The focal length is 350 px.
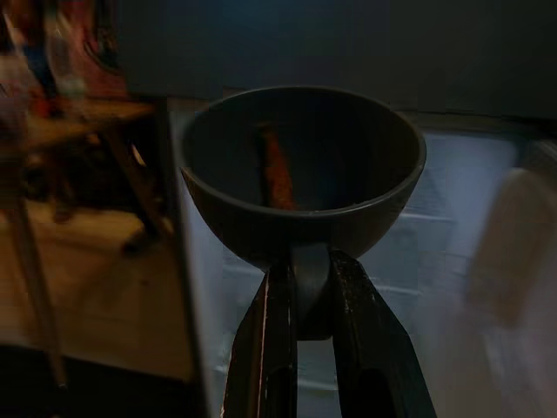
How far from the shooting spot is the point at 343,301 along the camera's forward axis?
0.080m

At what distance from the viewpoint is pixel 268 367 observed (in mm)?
65

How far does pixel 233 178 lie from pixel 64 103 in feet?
3.567

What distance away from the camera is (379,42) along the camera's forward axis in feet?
1.156

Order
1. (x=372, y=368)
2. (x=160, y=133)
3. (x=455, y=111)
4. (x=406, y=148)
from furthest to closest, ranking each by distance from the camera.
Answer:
(x=160, y=133) → (x=455, y=111) → (x=406, y=148) → (x=372, y=368)

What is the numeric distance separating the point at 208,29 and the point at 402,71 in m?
0.210

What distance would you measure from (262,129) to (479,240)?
39.1cm

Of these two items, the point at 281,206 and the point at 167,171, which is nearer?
the point at 281,206

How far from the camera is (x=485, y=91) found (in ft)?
1.182

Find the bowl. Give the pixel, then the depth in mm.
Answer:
[300, 178], 181 mm

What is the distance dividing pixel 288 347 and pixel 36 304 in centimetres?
110.4

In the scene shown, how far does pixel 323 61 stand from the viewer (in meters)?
0.370

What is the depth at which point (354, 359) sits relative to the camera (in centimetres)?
6.8

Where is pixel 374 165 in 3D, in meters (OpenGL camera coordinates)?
(0.043, 0.018, -0.158)

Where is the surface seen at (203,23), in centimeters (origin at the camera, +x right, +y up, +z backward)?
(-8.0, 19.5, -37.5)

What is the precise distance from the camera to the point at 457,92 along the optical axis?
14.35 inches

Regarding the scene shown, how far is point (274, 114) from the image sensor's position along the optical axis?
167 millimetres

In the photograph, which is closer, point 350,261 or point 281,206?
point 350,261
